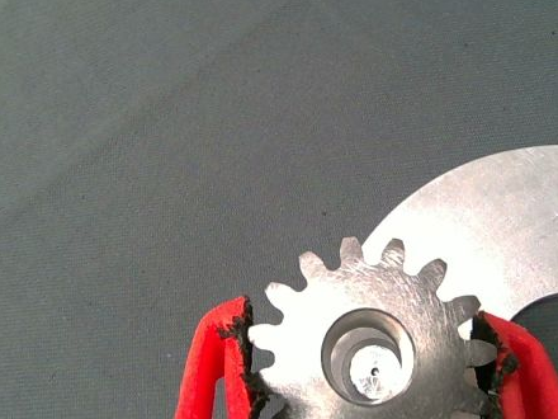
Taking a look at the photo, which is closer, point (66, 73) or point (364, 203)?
point (364, 203)

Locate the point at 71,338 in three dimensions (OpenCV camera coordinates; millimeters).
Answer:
(-61, 38, 149)

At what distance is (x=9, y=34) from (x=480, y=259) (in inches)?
7.43

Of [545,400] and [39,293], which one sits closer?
[545,400]

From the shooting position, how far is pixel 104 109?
0.173 m

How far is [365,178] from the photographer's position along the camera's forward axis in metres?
0.147

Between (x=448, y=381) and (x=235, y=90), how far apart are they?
11.9cm

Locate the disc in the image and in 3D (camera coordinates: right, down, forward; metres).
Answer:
(529,232), at (0.067, 0.006, 0.127)

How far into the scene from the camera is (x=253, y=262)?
0.146 meters

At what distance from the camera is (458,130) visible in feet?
0.482

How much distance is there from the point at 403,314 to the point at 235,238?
0.252 ft

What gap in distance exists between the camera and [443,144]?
14.6 cm

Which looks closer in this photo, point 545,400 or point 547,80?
point 545,400

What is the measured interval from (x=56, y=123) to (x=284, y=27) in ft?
0.282

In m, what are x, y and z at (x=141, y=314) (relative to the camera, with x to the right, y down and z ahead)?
(-0.040, 0.031, 0.147)

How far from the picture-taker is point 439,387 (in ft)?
0.250

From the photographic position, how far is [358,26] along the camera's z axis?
165 millimetres

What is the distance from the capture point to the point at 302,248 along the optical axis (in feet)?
0.474
